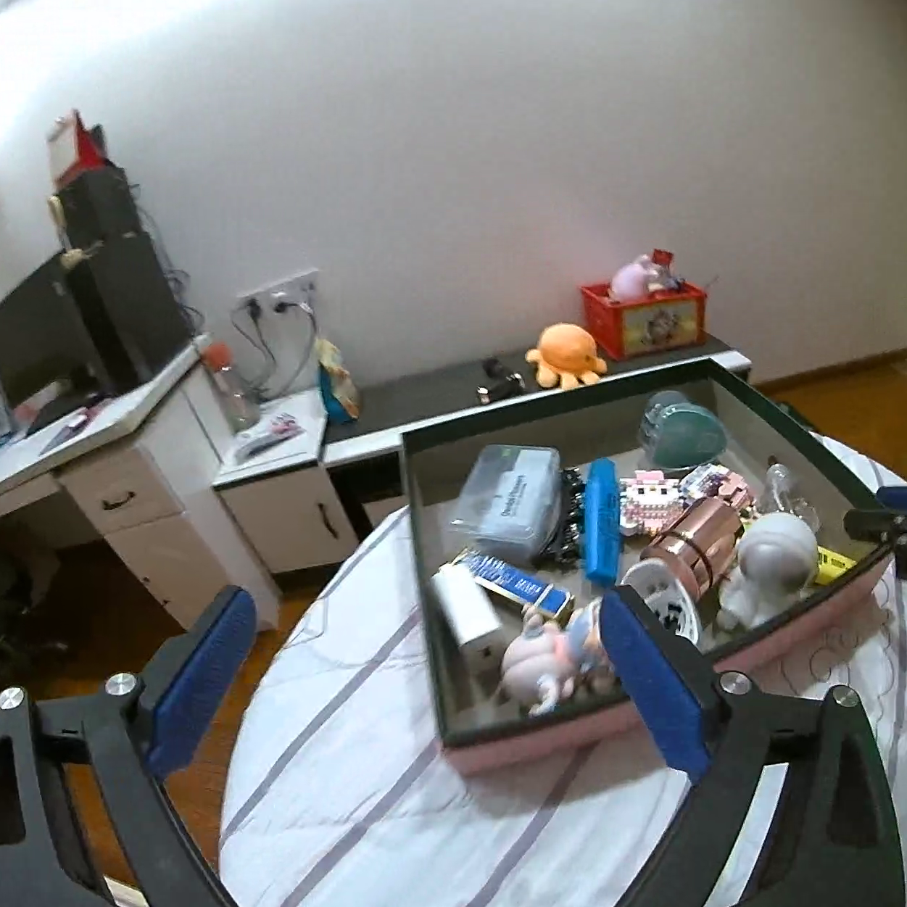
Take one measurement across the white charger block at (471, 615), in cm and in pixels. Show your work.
Real span ≈ 2.4 cm
Opposite edges: (449, 626), (493, 606)
Span in the image = √((493 − 449)² + (626 − 606)²) = 48 px
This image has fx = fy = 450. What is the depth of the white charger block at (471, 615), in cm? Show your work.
Depth = focal length × real span / span in the image = 450 × 2.4 / 48 = 22.5 cm
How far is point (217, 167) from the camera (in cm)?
92.3
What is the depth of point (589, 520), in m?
0.27
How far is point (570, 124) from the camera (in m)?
0.92
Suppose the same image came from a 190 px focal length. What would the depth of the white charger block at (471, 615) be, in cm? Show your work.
Depth = focal length × real span / span in the image = 190 × 2.4 / 48 = 9.5 cm
